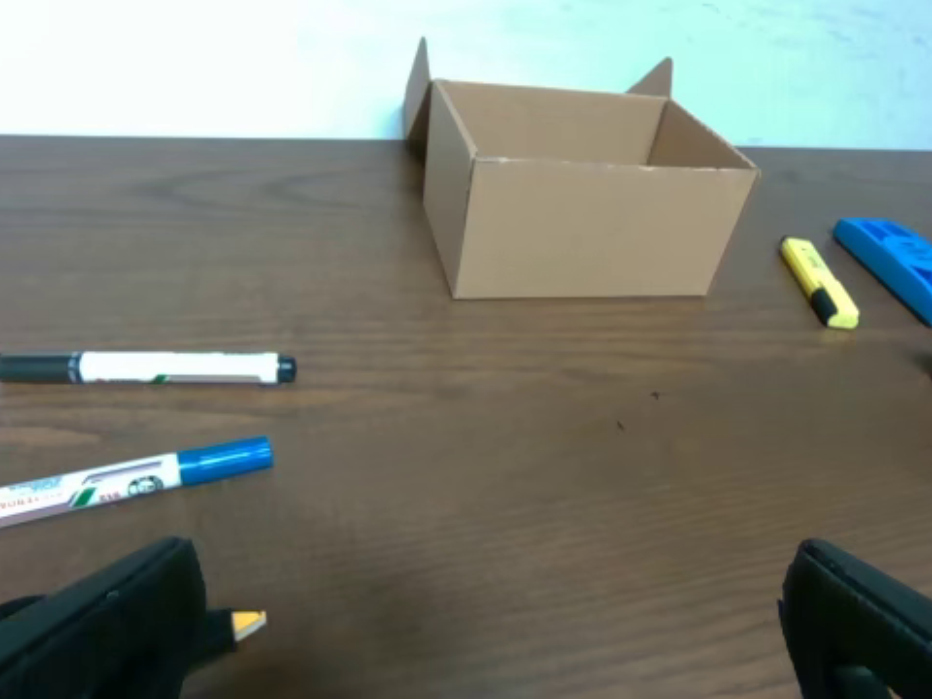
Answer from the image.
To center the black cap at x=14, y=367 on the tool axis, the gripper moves 9.0 in to the left and 2.7 in down.
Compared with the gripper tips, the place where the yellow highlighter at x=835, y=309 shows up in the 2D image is higher.
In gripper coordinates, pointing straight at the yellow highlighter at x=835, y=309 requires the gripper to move down.
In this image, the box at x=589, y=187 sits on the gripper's right.
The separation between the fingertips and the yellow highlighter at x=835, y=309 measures 17.2 in.
